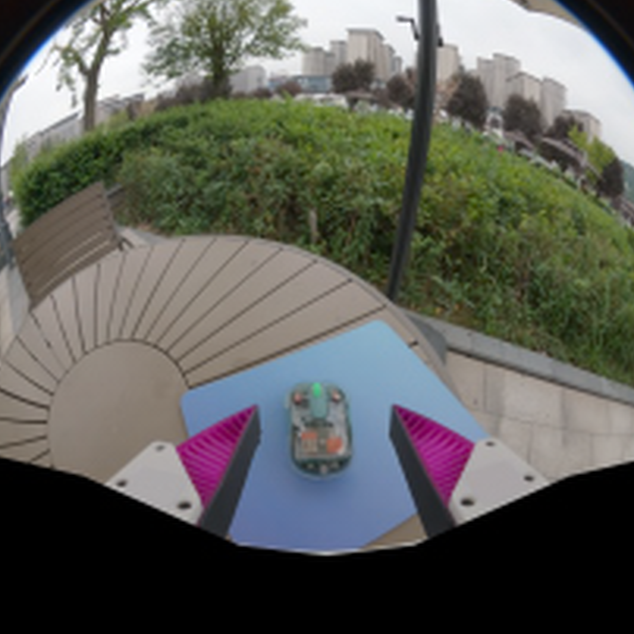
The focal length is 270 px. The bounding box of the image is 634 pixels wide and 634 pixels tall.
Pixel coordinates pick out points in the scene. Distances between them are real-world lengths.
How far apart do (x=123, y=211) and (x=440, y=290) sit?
2968mm

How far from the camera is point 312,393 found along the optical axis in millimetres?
232

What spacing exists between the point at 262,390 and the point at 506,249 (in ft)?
5.305

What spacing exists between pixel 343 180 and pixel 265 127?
1091mm

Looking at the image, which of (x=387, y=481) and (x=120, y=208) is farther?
(x=120, y=208)

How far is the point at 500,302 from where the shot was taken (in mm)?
1378

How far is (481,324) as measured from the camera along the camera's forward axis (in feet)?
4.757

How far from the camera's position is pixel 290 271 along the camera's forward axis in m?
0.424

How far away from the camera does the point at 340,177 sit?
139.5 centimetres

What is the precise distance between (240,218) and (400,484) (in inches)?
74.37

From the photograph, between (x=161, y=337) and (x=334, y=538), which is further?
(x=161, y=337)

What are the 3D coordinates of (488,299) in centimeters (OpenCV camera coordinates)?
(101.0, -9.4, 139.8)

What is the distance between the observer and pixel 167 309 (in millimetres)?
354

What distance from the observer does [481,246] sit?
1299 millimetres

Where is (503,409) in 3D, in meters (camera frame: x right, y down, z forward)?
(0.957, 0.492, 1.115)

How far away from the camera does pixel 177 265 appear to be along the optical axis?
43.1 centimetres

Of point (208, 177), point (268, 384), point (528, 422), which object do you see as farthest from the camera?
point (208, 177)

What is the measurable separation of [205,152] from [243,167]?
2.002ft

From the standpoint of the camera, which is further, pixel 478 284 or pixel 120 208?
pixel 120 208

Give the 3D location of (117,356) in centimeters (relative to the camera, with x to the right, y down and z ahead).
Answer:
(-26.3, 5.4, 28.7)

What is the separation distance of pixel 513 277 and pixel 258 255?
1579 mm

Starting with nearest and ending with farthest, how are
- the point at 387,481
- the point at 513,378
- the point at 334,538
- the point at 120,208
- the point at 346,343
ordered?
the point at 334,538 < the point at 387,481 < the point at 346,343 < the point at 513,378 < the point at 120,208

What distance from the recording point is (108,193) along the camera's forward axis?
2183 mm
